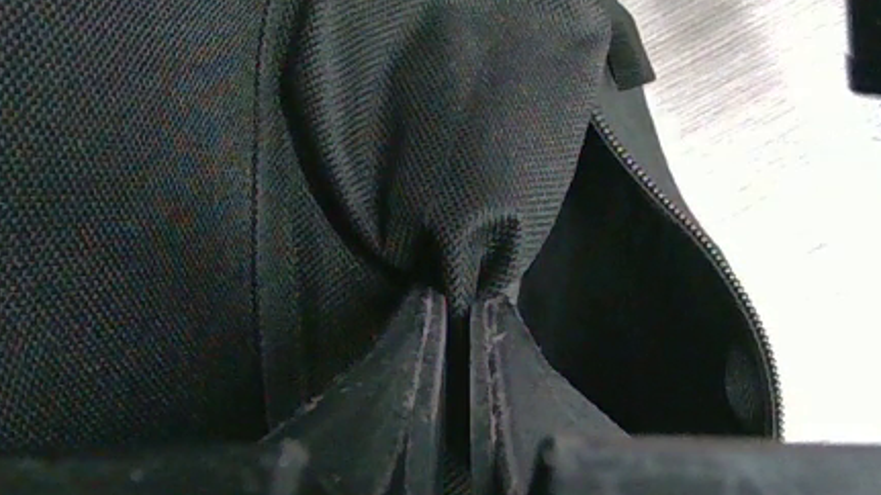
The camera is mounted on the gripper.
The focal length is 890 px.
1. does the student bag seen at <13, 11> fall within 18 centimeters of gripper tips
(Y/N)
Y.
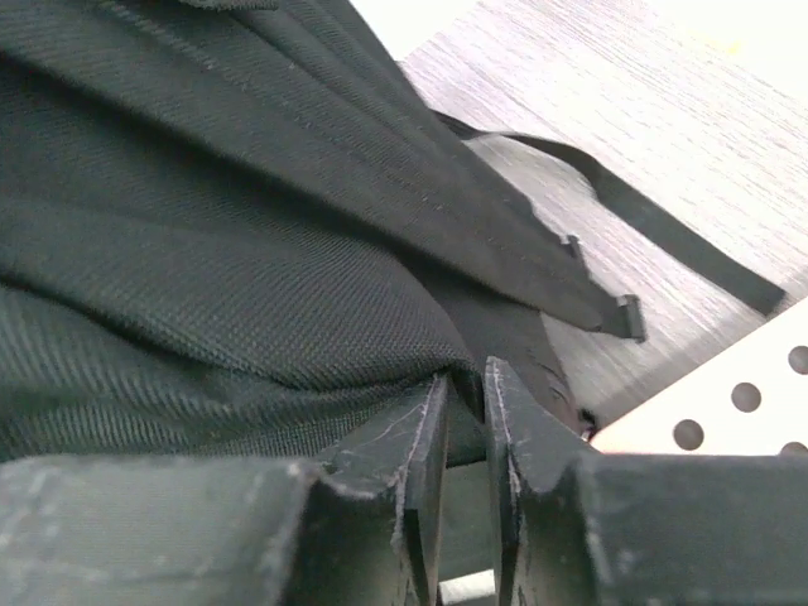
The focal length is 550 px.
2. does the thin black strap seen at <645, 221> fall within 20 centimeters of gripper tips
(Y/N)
N.
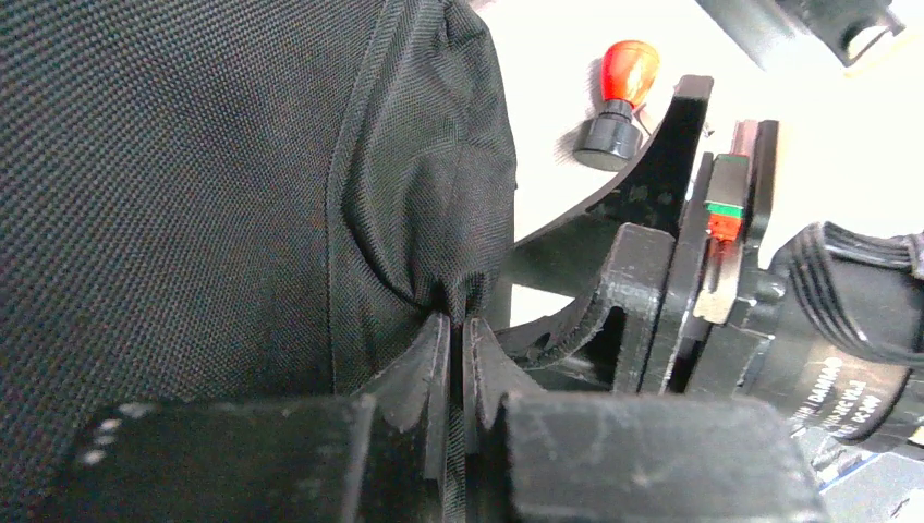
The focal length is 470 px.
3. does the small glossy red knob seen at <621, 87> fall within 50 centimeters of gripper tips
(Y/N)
Y.
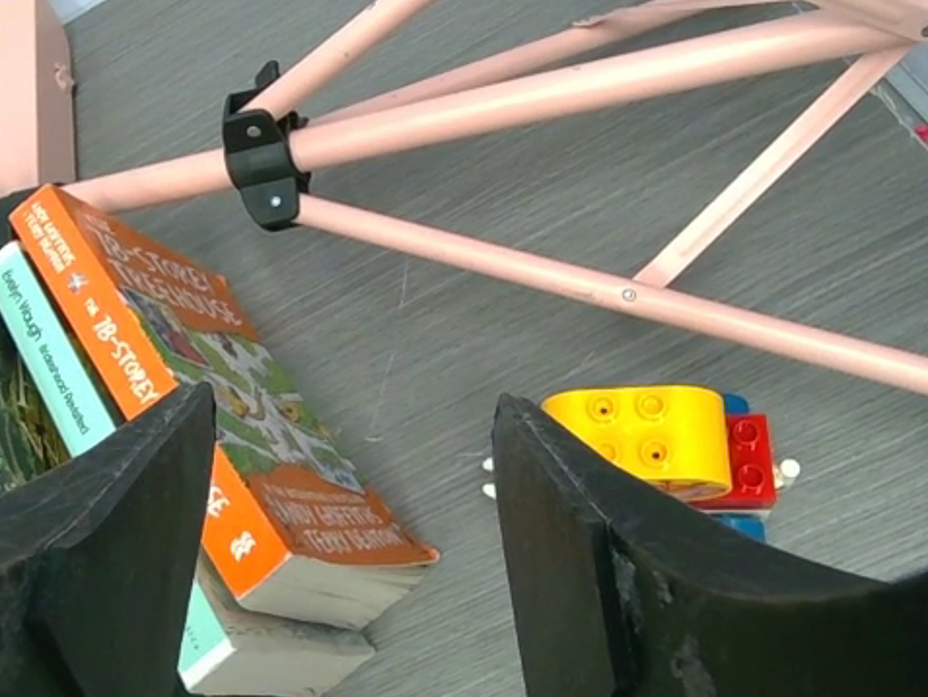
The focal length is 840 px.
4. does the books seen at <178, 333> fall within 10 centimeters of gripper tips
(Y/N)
N.
